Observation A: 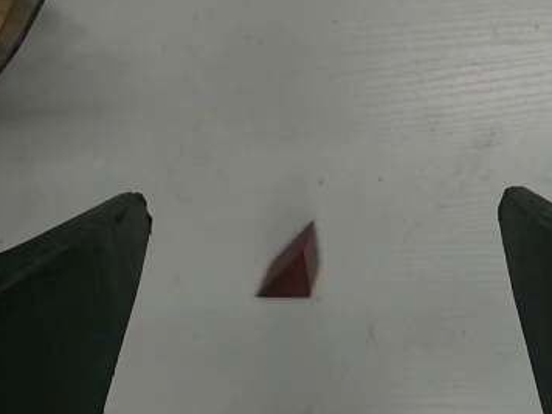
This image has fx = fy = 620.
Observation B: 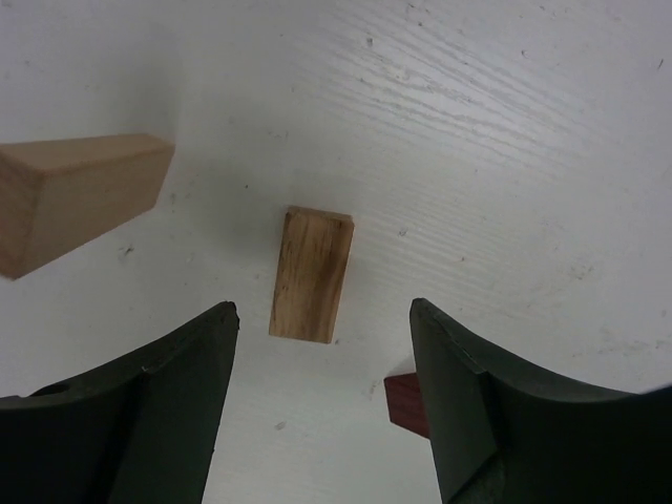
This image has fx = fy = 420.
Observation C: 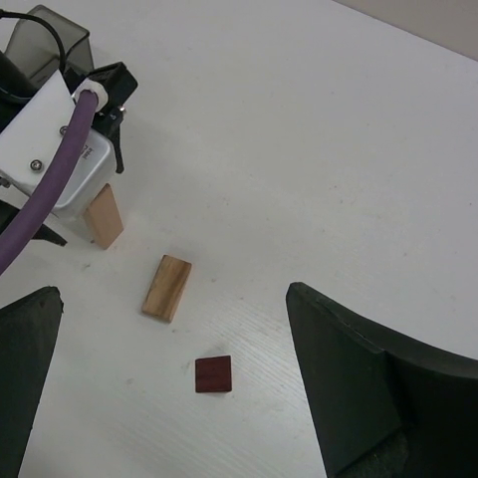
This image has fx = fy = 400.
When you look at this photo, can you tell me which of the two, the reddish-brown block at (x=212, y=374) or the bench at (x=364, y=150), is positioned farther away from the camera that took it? The bench.
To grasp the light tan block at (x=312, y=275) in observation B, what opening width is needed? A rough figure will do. 3 centimetres wide.
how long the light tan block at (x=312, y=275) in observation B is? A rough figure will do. Probably 6 centimetres.
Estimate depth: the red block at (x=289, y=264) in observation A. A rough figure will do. It's 34 centimetres away.
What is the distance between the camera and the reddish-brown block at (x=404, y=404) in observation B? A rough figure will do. About 22 centimetres from the camera.
